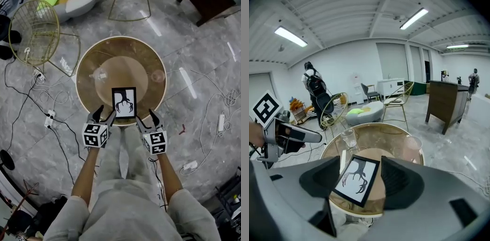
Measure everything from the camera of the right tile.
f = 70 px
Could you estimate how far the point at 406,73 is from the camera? 3.09 m
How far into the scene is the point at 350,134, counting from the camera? 0.43 m
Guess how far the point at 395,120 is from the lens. 1.42 m
